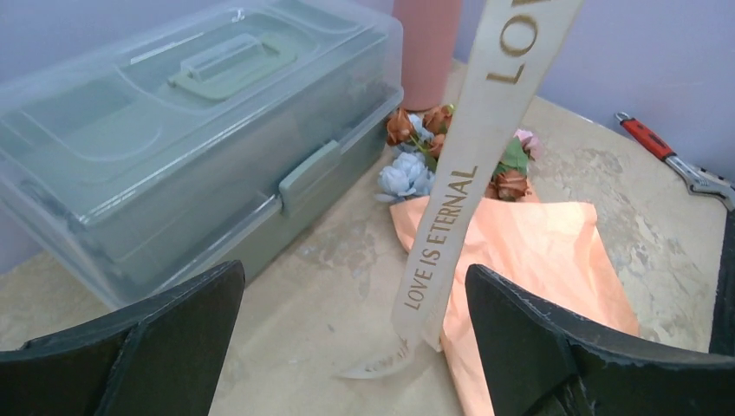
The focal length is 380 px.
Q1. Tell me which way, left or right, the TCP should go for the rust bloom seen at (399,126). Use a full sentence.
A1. In this image, the rust bloom seen at (399,126) sits on the gripper's right.

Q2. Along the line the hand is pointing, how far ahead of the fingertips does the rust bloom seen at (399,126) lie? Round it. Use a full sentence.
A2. Counting only the direction the gripper points, the rust bloom seen at (399,126) is ahead of the jaw tips by 0.34m.

